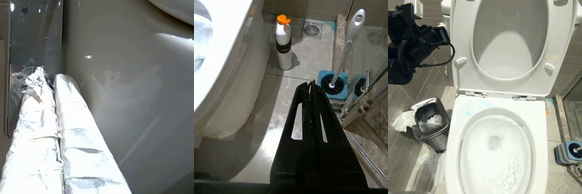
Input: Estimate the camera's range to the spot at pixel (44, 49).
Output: 142 millimetres
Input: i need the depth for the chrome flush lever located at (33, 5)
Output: 134 millimetres
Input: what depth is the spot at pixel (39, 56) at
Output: 142 millimetres
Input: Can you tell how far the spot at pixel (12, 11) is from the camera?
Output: 133 millimetres
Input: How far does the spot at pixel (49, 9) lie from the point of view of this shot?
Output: 137 millimetres
